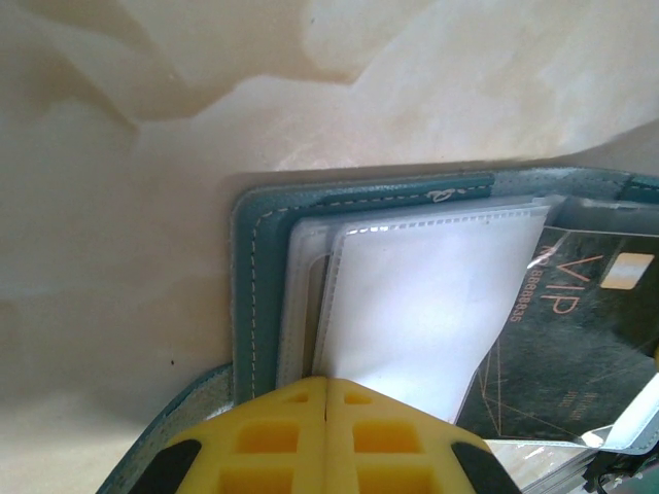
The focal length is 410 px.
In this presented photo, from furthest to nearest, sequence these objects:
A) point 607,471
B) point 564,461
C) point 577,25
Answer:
point 607,471, point 564,461, point 577,25

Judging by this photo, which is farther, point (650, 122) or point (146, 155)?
point (650, 122)

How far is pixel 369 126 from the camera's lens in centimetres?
7.2

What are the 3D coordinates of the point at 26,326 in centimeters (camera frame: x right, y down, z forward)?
(-4.8, 1.2, 6.5)

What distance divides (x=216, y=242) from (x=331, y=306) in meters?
0.026

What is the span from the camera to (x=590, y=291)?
0.107 metres

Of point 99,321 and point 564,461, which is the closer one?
point 99,321

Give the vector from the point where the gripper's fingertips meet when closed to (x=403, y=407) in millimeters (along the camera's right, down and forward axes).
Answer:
(14, -5, -17)

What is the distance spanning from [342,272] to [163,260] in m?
0.032

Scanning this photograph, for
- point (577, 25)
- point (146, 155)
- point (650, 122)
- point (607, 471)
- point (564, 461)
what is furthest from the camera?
point (607, 471)

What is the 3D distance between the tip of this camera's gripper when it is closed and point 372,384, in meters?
0.014

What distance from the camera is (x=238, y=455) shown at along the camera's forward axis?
2.40 inches

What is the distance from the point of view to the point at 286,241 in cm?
7.3

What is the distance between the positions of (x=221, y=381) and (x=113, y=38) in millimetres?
67

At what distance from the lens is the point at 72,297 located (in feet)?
0.214

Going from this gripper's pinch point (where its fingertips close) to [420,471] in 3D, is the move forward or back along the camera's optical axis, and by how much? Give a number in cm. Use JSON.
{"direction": "back", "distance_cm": 3.4}

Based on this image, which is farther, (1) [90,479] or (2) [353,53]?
(1) [90,479]

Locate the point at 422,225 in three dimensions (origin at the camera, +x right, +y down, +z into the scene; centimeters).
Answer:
(2.0, -0.5, 8.1)

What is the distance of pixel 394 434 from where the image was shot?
7.3 cm

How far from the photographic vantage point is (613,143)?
10.6 cm

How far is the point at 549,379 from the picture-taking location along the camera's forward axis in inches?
4.93

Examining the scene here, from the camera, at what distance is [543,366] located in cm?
12.2

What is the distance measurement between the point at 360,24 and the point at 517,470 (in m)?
0.263

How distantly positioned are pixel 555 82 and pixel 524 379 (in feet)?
0.282

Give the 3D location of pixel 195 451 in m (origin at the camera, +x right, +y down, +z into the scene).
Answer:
(-0.020, 0.031, 0.062)

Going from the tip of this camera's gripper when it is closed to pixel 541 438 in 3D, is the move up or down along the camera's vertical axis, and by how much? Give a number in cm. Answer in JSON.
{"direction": "down", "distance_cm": 3.2}
